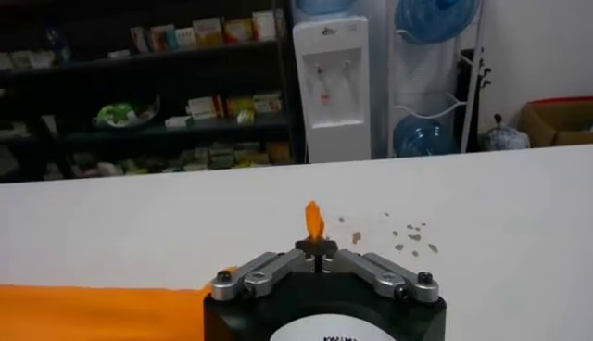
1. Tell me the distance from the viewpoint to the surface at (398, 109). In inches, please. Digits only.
61.1
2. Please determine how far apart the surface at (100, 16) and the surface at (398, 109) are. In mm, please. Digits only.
1666
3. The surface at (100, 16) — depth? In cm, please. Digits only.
161.9
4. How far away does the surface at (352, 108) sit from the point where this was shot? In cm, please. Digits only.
135.8
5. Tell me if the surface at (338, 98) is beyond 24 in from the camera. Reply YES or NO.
YES
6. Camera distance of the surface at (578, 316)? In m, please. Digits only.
0.205
